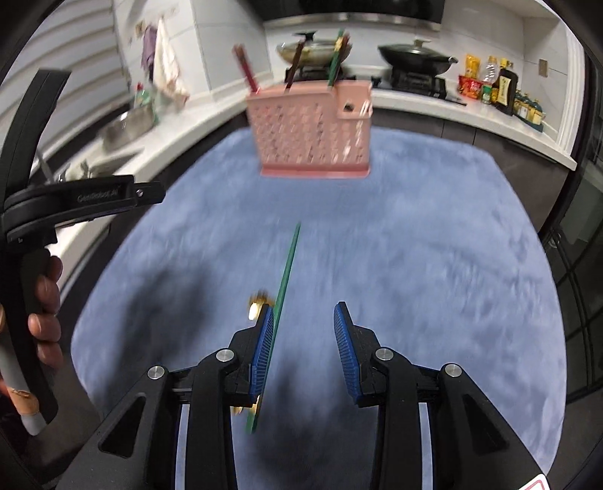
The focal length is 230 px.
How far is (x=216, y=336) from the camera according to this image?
0.21m

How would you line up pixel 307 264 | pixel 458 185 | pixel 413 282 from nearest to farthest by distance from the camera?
pixel 413 282
pixel 307 264
pixel 458 185

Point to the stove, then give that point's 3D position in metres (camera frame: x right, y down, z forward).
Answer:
[416, 81], at (0.452, -0.685, 0.663)

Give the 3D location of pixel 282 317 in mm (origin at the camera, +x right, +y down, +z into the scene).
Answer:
(-19, 62, 218)

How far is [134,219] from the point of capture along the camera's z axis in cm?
40.6

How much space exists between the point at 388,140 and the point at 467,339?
41.7 centimetres

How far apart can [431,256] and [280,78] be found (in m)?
1.25

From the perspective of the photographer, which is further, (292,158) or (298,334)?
(292,158)

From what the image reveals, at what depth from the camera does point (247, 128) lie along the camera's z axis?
565 mm

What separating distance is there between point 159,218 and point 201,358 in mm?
275

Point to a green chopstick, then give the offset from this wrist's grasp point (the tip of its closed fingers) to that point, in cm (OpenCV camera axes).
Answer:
[285,287], offset (-2.0, -0.2, 11.0)

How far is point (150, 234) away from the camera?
1.078ft

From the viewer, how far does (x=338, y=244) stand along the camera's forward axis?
0.880ft

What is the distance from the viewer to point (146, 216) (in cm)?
36.6

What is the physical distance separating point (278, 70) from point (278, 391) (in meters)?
1.43

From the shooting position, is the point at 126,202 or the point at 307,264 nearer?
the point at 126,202

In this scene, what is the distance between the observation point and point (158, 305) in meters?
0.24

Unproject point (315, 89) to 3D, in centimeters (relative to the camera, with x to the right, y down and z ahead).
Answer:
(1.6, -21.4, 25.0)

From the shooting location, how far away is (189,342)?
207mm
